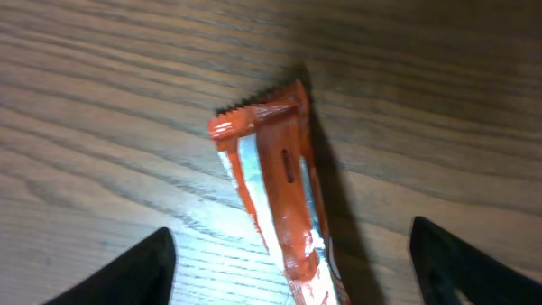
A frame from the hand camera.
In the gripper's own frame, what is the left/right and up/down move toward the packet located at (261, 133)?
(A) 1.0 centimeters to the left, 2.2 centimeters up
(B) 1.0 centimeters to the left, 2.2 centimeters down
(A)

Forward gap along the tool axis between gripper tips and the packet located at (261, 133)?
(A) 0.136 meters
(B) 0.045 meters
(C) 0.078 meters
(B)

